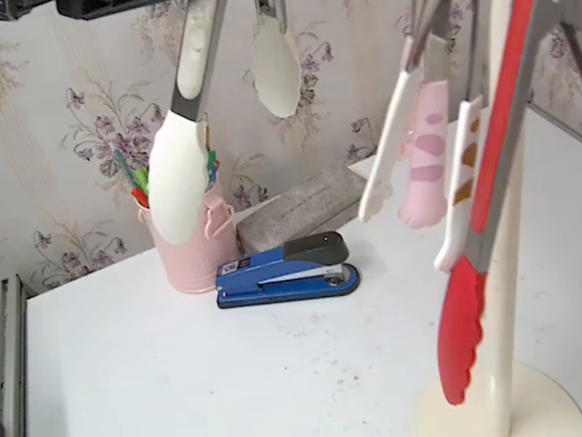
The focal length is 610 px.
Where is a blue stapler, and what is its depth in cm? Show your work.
Location: (300, 271)
Endpoints: (217, 276), (346, 262)
Span in the image = √((346 - 217)² + (276 - 262)²) = 130 px
Physical span ≈ 13.9 cm
Depth = focal length × physical span / span in the image = 610 × 13.9 / 130 = 65.2 cm
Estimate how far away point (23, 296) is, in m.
0.77
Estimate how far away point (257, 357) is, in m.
0.61
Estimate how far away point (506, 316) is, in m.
0.41
